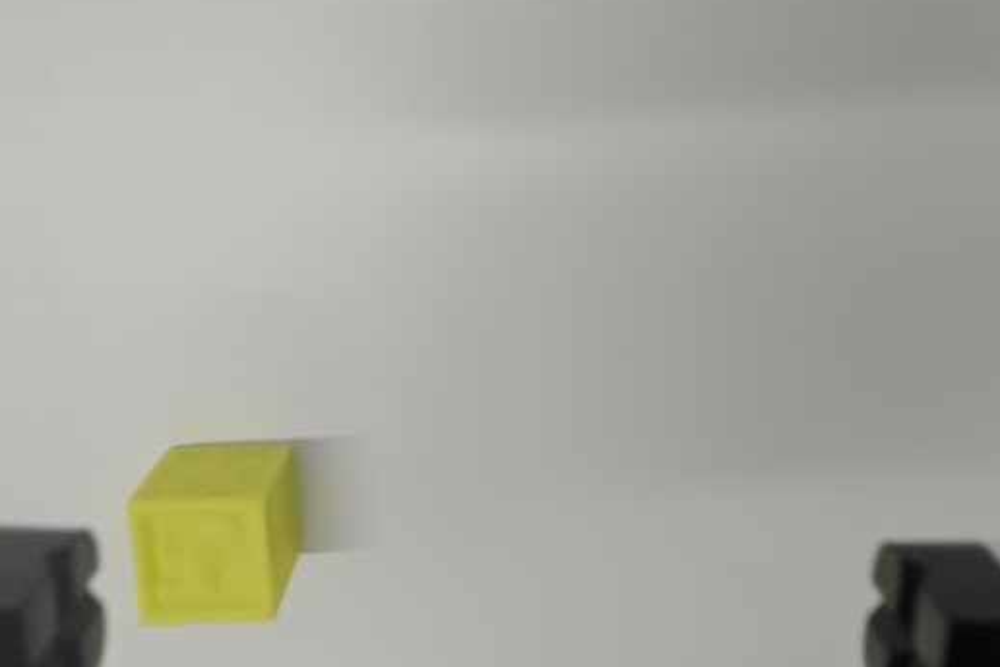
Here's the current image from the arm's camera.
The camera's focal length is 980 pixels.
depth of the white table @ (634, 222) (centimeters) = 41
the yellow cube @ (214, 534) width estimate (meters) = 0.07
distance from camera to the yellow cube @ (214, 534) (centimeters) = 39
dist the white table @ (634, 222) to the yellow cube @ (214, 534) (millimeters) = 213
